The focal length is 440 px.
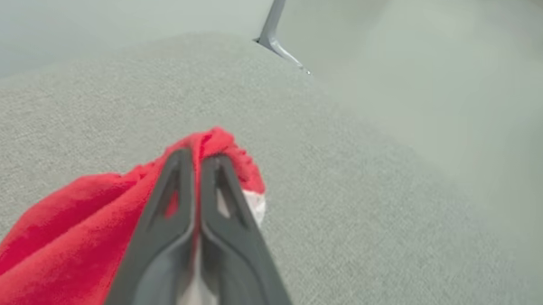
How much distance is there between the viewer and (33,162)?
292 millimetres

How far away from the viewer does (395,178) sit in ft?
1.50

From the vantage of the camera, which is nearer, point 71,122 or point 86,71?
point 71,122

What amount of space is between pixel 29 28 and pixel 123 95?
0.37 meters

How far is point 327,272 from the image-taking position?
1.089ft

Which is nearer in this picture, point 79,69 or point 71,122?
point 71,122

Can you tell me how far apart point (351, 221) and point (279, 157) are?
0.08 meters

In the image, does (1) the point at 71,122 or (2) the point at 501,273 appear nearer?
(1) the point at 71,122

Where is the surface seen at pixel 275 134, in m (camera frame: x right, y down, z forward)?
(0.002, -0.017, 0.431)

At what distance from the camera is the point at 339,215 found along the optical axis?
1.256 feet

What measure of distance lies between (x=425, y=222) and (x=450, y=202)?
5.3cm

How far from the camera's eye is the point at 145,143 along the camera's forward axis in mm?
351

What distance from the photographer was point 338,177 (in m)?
0.42

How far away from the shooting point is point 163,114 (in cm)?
38.7

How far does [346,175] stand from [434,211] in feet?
0.29

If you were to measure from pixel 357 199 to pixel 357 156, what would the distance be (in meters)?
0.07

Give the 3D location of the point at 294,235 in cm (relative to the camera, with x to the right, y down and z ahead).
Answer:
(1.6, 6.3, 34.4)

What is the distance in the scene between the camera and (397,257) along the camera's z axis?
0.38m

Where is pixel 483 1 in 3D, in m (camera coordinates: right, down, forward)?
(1.145, -0.832, 2.639)

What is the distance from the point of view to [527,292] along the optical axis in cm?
41.1

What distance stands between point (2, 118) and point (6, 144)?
3.1 centimetres
